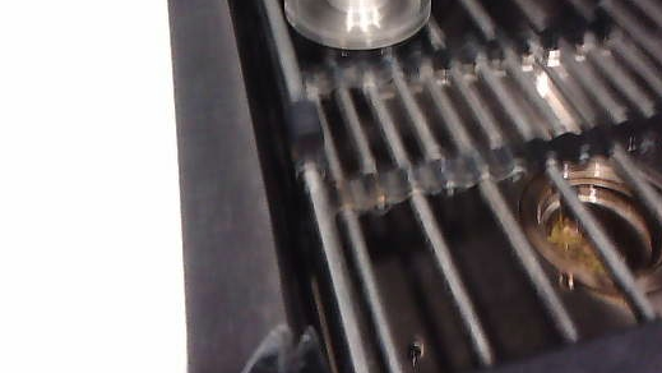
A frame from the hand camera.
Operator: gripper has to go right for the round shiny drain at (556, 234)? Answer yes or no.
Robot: Yes
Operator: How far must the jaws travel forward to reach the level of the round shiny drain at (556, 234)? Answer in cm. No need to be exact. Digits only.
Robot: 25
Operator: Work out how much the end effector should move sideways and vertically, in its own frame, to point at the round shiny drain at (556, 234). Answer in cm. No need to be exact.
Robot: right: 15, down: 19
